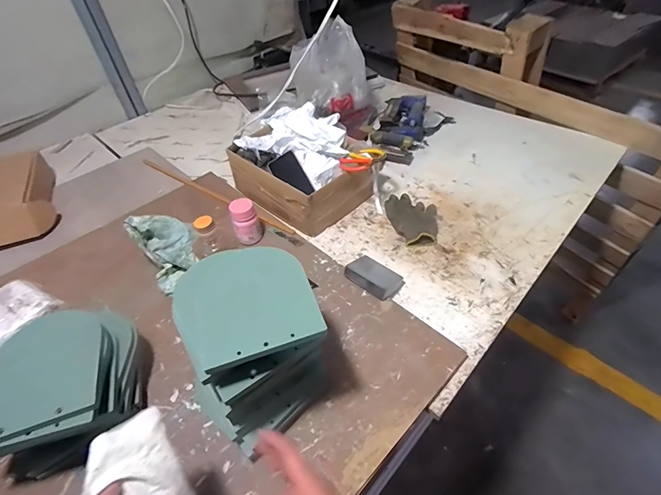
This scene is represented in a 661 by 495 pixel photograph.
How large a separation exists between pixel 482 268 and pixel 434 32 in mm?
1137

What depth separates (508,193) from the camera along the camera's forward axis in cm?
92.4

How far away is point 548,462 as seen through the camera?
137.5 cm

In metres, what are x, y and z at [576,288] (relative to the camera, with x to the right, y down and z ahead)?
(1.075, 0.181, 1.546)

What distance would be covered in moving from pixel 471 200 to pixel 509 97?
0.581m

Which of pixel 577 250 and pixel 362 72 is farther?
pixel 577 250

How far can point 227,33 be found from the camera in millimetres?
1529

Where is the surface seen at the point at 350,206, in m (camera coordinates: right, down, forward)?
(0.050, -0.104, 0.896)

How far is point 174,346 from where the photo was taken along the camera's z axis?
643 millimetres

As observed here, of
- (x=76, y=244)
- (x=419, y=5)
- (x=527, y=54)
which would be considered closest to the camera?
(x=76, y=244)

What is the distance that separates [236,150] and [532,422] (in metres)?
1.497

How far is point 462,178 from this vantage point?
3.208 feet

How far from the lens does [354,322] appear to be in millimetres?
659

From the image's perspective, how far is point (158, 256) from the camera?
745 mm

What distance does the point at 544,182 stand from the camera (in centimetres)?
96.1

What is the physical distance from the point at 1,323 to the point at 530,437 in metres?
1.720

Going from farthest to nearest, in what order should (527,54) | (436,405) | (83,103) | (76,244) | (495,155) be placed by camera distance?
(83,103)
(527,54)
(495,155)
(76,244)
(436,405)

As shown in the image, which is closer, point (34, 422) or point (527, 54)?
point (34, 422)

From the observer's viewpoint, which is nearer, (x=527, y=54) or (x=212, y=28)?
(x=527, y=54)

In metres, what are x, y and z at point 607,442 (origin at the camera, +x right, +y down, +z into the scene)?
(1.027, 0.724, 1.312)

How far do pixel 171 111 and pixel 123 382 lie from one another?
1189mm

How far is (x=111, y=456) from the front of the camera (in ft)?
1.064

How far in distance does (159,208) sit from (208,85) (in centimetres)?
79.9
